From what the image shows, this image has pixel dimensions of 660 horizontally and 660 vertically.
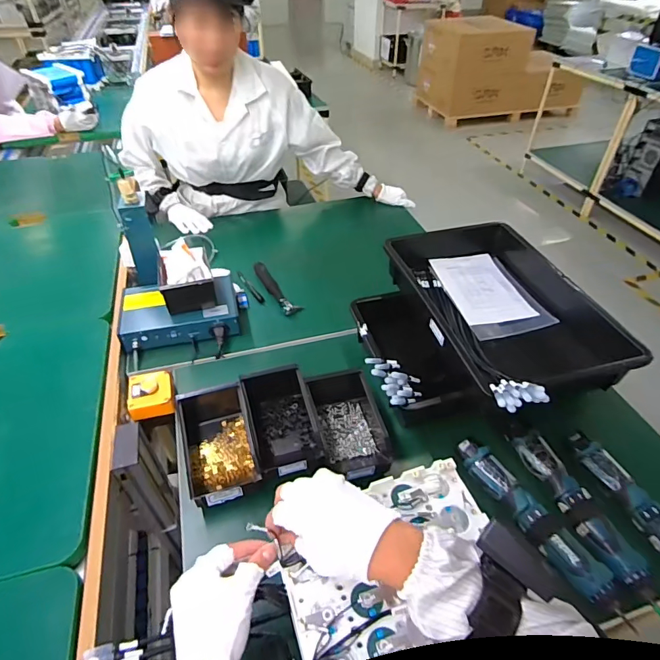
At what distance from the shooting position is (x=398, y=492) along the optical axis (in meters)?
0.525

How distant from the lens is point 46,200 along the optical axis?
1.658 m

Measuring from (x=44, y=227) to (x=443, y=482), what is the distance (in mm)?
1749

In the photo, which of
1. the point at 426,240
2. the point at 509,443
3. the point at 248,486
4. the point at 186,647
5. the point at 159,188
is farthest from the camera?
the point at 159,188

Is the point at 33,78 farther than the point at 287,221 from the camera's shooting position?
Yes

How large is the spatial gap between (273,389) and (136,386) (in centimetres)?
24.0

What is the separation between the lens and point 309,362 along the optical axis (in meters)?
0.868

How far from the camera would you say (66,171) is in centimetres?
171.3

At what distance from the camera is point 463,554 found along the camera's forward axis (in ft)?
1.338

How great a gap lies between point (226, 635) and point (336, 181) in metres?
1.167

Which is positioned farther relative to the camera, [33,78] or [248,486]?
[33,78]

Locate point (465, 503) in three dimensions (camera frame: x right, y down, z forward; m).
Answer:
(0.158, 0.204, 0.514)

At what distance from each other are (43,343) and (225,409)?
3.144 feet

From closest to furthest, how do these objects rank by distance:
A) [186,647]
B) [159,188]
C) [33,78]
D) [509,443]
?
[186,647] < [509,443] < [159,188] < [33,78]

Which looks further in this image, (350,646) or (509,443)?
(509,443)

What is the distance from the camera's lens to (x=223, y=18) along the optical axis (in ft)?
3.025

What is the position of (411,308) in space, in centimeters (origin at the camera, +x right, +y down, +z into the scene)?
(15.4, -4.0, 83.1)

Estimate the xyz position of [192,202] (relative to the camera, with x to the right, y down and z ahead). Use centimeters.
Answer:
(-39.9, -37.0, 127.8)

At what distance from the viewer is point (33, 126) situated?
1.630 m

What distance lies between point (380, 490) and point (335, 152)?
3.458ft

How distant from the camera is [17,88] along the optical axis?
1.691m

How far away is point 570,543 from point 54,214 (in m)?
1.906

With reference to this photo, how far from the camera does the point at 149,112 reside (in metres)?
1.109
